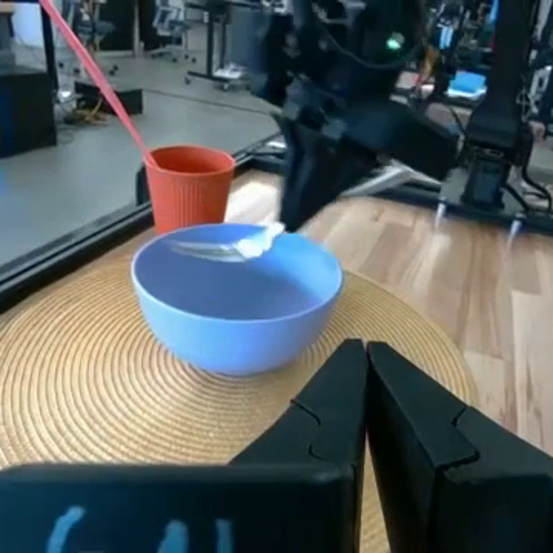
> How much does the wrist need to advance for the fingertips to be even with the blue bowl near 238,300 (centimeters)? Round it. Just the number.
29
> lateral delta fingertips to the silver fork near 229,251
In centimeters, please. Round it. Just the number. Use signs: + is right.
-9
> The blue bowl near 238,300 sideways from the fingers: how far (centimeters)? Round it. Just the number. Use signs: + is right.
-9
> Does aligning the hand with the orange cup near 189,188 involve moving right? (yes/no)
no
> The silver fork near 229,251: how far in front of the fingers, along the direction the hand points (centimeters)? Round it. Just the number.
30
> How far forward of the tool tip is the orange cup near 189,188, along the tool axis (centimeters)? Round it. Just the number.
34
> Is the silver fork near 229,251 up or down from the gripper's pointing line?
down
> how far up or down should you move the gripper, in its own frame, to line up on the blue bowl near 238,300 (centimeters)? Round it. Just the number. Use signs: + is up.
-10
